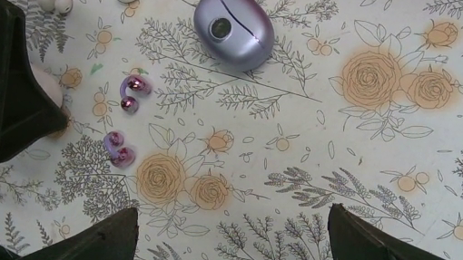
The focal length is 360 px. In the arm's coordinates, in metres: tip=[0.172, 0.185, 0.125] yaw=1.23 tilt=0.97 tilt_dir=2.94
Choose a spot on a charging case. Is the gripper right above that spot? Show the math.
Charging case: pixel (234, 25)
Where the gripper would land: (266, 210)
Error right in the image ≈ -0.017 m
Error up in the image ≈ 0.127 m
Image right, in the arm's axes = (cos(yaw), sin(yaw)) = (cos(1.23), sin(1.23)) = (0.334, 0.942)
Image up, in the arm's axes = (-sin(yaw), cos(yaw)) = (-0.942, 0.334)
Move = error right × image right + error up × image up = -0.017 × (0.334, 0.942) + 0.127 × (-0.942, 0.334) = (-0.125, 0.026) m
Goal = tip + move = (0.172, 0.185) + (-0.125, 0.026) = (0.047, 0.211) m
Length of the move = √((-0.125)² + 0.026²) = 0.128 m
Lined up (within 0.02 m)? 0.128 ≥ 0.02, so no
